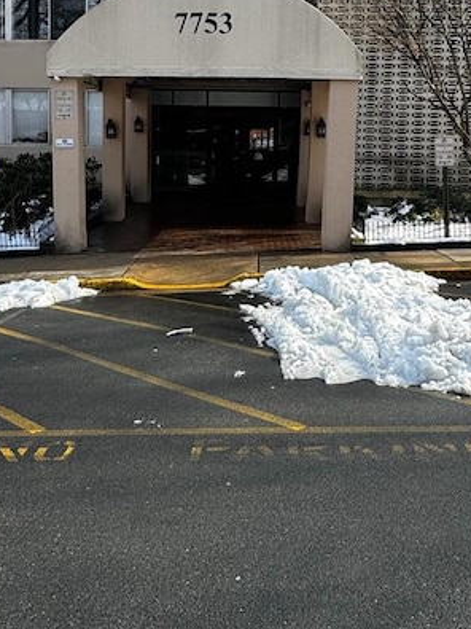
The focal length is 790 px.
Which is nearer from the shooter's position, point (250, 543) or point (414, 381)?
point (250, 543)

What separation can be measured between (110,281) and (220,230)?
5023 mm

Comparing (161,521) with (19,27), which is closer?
(161,521)

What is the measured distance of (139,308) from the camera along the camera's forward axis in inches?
406

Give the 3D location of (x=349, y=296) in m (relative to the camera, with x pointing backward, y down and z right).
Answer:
(-9.07, -0.23, 1.28)

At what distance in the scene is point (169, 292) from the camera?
11.3 meters

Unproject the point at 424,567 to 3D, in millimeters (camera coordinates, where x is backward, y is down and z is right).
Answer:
(-4107, 1194, 906)

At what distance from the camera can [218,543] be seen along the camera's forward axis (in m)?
4.32

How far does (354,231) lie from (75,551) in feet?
38.6

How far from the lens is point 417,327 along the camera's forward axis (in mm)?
7780

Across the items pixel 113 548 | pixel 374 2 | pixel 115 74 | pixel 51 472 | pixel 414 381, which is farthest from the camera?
pixel 374 2

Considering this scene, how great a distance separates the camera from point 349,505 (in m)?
4.74

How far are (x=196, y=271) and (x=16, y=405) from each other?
609 cm

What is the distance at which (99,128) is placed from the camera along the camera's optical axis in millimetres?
19909

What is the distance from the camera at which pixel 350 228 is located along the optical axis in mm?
13984

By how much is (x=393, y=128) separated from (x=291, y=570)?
1659cm

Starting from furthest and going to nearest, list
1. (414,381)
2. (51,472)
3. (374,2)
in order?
(374,2), (414,381), (51,472)

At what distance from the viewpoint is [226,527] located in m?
4.48

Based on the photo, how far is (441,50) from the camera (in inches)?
713

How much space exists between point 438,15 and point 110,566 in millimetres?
14292

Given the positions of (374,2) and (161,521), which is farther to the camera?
(374,2)

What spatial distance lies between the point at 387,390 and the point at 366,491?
1.87 metres

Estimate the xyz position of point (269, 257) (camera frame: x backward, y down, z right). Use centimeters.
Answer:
(-1325, -99, 56)
